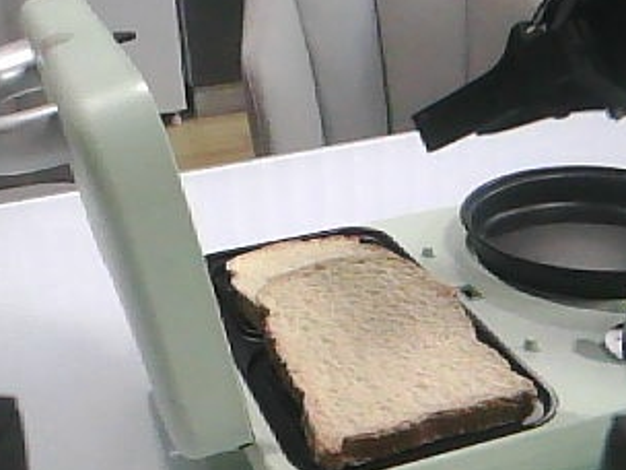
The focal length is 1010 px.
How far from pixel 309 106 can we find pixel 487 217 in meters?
0.772

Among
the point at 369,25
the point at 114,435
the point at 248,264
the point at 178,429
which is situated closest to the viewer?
the point at 178,429

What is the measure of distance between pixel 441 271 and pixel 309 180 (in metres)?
0.323

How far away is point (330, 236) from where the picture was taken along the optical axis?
26.37 inches

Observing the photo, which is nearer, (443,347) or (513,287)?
(443,347)

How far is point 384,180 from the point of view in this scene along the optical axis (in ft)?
2.992

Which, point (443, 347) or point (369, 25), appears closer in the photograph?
point (443, 347)

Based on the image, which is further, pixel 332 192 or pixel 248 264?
pixel 332 192

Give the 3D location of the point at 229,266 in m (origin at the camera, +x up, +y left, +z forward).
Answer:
(-0.019, 0.051, 0.616)

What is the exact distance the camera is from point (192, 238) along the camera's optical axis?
0.367m

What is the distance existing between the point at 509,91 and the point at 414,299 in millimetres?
124

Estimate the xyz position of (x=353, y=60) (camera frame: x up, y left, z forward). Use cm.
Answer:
(25.2, -5.8, 146.5)

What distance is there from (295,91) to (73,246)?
635 millimetres

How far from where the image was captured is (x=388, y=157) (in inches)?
37.80

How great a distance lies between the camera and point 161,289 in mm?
370

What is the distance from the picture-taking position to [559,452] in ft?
1.549

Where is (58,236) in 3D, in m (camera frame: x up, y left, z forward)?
(-0.001, 0.210, 0.837)

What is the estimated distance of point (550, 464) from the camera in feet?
1.556

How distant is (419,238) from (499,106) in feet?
0.678

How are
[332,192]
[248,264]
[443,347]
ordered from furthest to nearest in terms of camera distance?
[332,192] > [248,264] > [443,347]

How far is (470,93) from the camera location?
1.541 ft

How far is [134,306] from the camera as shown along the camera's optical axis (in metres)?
0.378

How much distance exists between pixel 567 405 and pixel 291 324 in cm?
14.0
